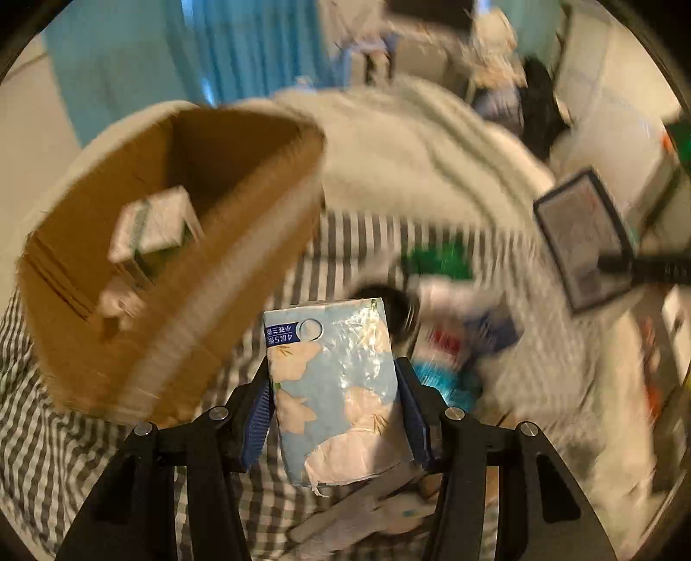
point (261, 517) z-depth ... 155 millimeters
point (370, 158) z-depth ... 401 millimeters
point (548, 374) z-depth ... 228 millimeters
